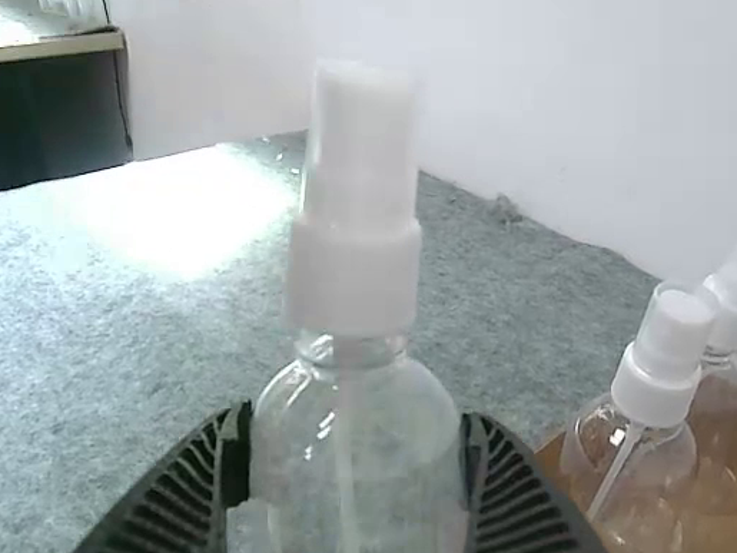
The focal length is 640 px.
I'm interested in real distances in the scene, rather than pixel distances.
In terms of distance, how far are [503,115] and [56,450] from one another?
16.95 inches

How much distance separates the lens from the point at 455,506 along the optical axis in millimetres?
121

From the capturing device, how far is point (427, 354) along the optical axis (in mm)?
361

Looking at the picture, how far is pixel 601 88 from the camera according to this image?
1.654 ft

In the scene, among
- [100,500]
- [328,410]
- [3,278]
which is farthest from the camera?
[3,278]

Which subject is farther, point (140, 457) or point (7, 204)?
point (7, 204)

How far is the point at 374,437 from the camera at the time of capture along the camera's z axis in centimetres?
11.7

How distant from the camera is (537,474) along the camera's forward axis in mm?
107

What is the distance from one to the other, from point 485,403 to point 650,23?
1.023 feet

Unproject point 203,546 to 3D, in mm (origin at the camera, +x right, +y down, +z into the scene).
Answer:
(-24, 40, 95)

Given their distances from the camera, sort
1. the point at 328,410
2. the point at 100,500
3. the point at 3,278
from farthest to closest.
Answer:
the point at 3,278 → the point at 100,500 → the point at 328,410

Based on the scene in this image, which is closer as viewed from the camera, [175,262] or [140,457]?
[140,457]

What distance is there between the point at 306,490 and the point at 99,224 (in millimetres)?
412

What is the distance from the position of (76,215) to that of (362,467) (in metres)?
0.438

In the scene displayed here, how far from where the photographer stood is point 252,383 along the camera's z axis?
341mm

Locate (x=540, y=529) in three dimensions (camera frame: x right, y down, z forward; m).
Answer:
(0.025, 0.037, 0.094)

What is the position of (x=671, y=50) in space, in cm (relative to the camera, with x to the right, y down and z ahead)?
(21.4, -15.9, 46.0)

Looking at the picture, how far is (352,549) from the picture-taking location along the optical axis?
0.399 feet

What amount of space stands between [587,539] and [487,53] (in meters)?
0.531

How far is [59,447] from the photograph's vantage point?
0.999ft

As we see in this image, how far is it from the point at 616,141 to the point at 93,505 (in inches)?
17.25

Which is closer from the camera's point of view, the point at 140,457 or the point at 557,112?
the point at 140,457

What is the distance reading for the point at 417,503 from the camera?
0.120 meters
